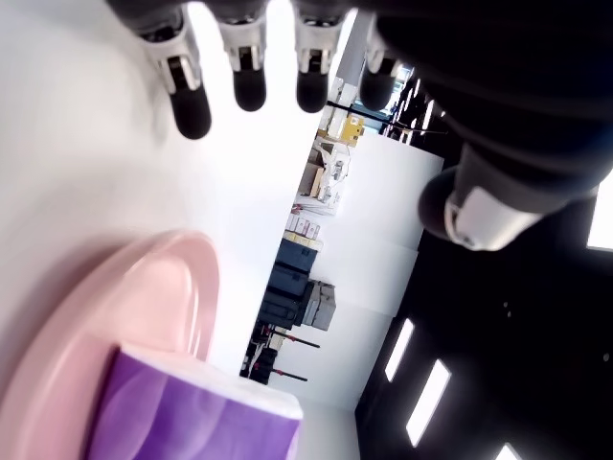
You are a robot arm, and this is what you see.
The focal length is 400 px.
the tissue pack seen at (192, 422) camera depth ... 100 mm.
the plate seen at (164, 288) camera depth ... 146 mm.
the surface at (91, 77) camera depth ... 77 mm.
